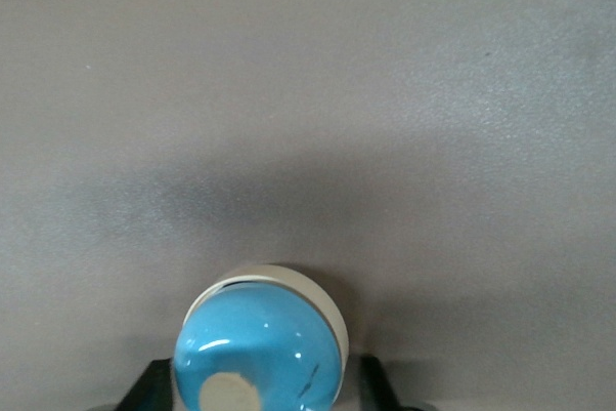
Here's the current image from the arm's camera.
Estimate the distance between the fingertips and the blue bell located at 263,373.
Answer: Right now, the blue bell located at 263,373 is 44 millimeters from the gripper tips.
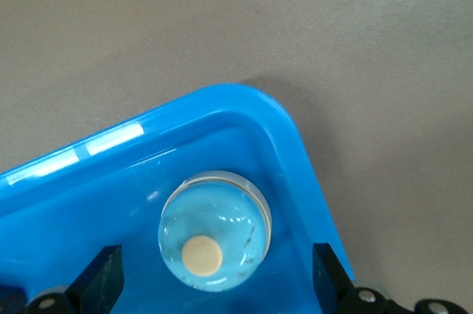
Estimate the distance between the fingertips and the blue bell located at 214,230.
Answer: Right now, the blue bell located at 214,230 is 20 millimeters from the gripper tips.
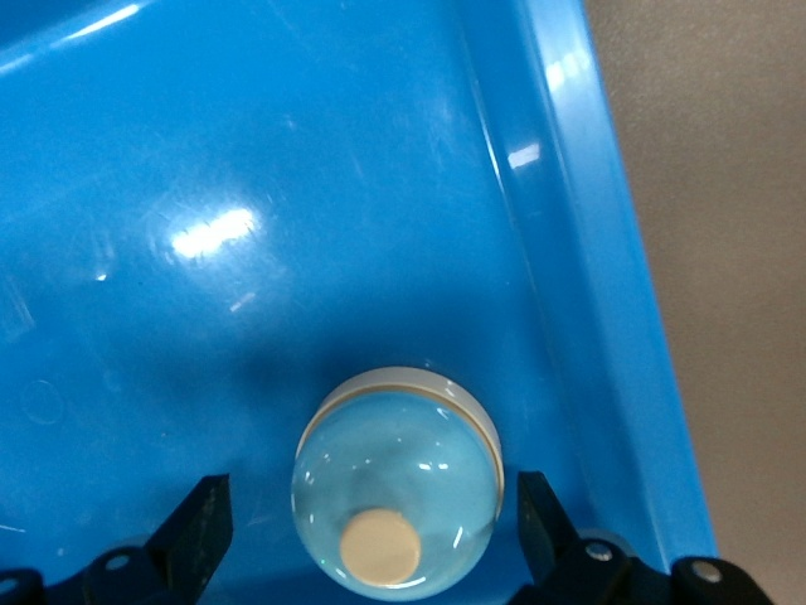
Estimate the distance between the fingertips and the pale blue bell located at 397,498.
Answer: Right now, the pale blue bell located at 397,498 is 42 millimeters from the gripper tips.
